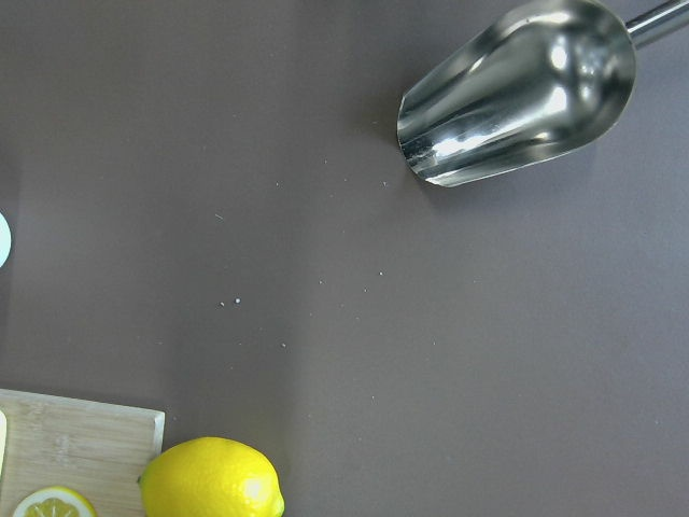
1. How far is the surface at [337, 408] away from the metal scoop located at [517, 91]? If something is missing from the image, reply none.
24.6 centimetres
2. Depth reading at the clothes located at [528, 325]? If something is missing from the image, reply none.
none
3. Q: distance between the surface at [341, 261] and the surface at [159, 242]?
12.9 centimetres
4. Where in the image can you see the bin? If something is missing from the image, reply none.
none
